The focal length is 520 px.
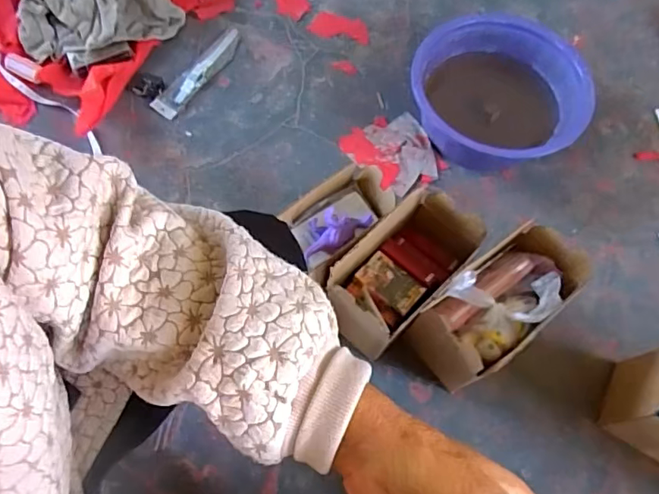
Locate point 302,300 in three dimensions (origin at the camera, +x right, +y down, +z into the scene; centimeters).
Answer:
(-1.5, 3.0, 28.9)

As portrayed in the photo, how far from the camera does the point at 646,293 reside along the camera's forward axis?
2.867 feet

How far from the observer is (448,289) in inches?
25.94

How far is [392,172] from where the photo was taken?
921 mm

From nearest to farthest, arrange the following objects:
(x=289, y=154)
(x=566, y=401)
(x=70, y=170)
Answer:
(x=70, y=170) < (x=566, y=401) < (x=289, y=154)

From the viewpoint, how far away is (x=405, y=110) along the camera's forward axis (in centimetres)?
96.9

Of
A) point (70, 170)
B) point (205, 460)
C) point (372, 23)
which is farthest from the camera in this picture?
point (372, 23)

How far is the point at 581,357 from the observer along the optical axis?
829 mm

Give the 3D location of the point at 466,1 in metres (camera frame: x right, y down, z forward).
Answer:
(0.292, -0.526, 1.136)

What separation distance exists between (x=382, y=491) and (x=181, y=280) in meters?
0.157

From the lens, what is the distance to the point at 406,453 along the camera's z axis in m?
0.260

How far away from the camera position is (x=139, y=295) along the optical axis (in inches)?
11.34

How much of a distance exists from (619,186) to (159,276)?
2.972 ft

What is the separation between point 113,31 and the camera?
94.4 centimetres

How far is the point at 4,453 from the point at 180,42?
0.938 metres

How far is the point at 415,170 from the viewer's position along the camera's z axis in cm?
91.9

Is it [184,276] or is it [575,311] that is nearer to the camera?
[184,276]

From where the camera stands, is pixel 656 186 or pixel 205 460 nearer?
pixel 205 460

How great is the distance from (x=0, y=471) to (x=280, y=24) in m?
0.992

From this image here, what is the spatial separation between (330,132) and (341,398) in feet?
2.391

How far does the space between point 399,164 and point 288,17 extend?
1.309 feet

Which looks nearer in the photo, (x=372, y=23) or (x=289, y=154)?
(x=289, y=154)

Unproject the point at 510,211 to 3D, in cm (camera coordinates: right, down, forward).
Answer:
(30.8, -6.0, 91.3)
